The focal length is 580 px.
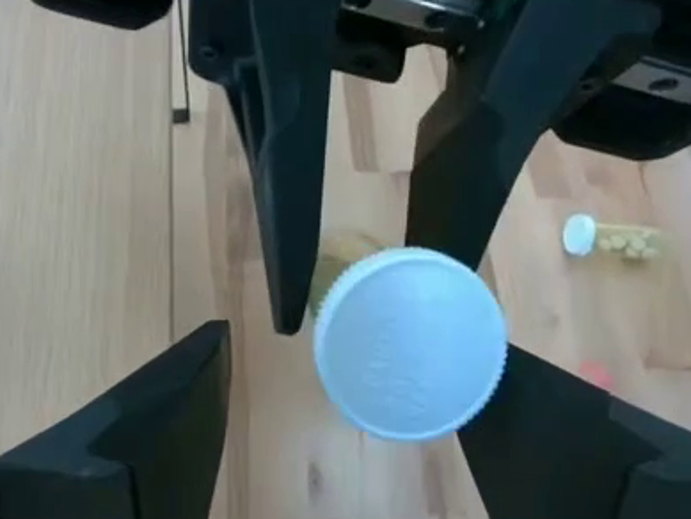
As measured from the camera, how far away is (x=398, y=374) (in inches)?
3.06

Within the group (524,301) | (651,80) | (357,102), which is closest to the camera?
(651,80)

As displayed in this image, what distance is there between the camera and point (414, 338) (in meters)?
0.077

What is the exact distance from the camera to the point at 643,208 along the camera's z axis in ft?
1.427

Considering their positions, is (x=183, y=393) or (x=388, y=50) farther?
(x=388, y=50)

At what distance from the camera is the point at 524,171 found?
42.8 centimetres

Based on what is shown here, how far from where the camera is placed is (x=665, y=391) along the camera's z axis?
380mm

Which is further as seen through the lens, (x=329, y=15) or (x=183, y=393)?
(x=329, y=15)

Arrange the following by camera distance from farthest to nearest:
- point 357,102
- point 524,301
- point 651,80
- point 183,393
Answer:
1. point 357,102
2. point 524,301
3. point 651,80
4. point 183,393

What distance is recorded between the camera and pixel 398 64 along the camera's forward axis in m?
0.162

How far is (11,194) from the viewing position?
19.6 centimetres

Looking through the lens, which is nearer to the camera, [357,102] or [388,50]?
[388,50]

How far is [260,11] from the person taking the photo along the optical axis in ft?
0.340

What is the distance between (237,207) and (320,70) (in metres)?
0.272

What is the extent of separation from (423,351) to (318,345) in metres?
0.014

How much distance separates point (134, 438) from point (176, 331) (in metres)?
0.137

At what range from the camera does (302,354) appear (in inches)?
13.49

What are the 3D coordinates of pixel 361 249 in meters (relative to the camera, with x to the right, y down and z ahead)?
(0.009, -0.006, 0.378)

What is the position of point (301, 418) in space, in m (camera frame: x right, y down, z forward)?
(-0.026, 0.090, 0.328)

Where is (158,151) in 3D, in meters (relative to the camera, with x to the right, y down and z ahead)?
(-0.072, -0.041, 0.215)

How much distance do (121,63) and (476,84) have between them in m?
0.163

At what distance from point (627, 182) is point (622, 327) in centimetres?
11.6

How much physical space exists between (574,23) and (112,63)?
18.2cm
